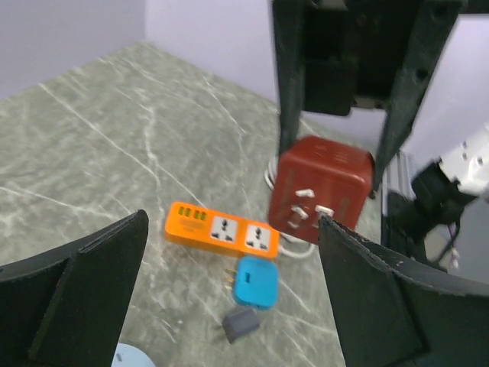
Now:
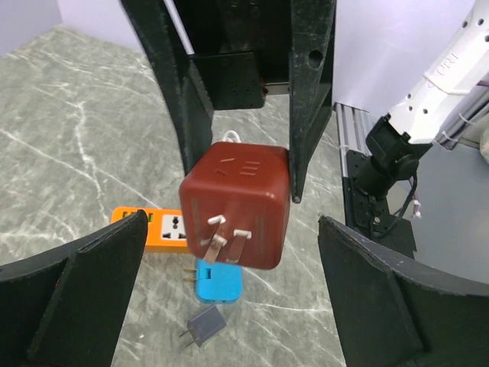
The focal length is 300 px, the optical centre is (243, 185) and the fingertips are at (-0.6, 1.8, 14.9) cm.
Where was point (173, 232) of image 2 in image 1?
[221, 233]
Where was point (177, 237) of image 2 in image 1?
[224, 238]
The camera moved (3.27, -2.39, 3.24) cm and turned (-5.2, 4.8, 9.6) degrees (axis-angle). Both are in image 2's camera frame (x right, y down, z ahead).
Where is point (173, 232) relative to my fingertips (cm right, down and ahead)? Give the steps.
Match in image 1: (221, 233)
Lens distortion: small
With the camera's turn undone = (221, 233) rotated by (5.2, -4.8, -9.6) degrees = (202, 211)
Shift in x = 202 - 173 = 29 px
Pixels from centre = 202 - 243 = -41 px
Depth = (focal length * move right - pixels from centre * move ahead) / shift = (300 * 3.27 - (-41) * 3.24) / 29 = (981 - (-132.84)) / 29 = 1113.84 / 29 = 38.4 cm
Right of the camera = (x - centre x) * depth / focal length = (173 - 243) * 38.4 / 300 = -9.0 cm
Down from the camera = (y - centre y) * depth / focal length = (232 - 185) * 38.4 / 300 = 6.0 cm
From the fingertips = (right, down, depth) - fingertips = (-9.0, 6.0, 38.4) - (-0.6, 1.8, 14.9) = (-8.4, 4.2, 23.5) cm
Would the fingertips close on that exact spot? no
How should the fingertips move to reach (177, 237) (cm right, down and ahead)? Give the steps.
Match in image 1: (224, 238)
Lens distortion: small
With the camera's turn undone = (224, 238) rotated by (5.2, -4.8, -9.6) degrees = (206, 215)
Shift in x = 206 - 177 = 29 px
Pixels from centre = 206 - 243 = -37 px
Depth = (focal length * move right - pixels from centre * move ahead) / shift = (300 * 3.27 - (-37) * 3.24) / 29 = (981 - (-119.88)) / 29 = 1100.88 / 29 = 38.0 cm
Right of the camera = (x - centre x) * depth / focal length = (177 - 243) * 38.0 / 300 = -8.4 cm
Down from the camera = (y - centre y) * depth / focal length = (237 - 185) * 38.0 / 300 = 6.6 cm
From the fingertips = (right, down, depth) - fingertips = (-8.4, 6.6, 38.0) - (-0.6, 1.8, 14.9) = (-7.8, 4.8, 23.1) cm
Would the fingertips close on that exact spot? no
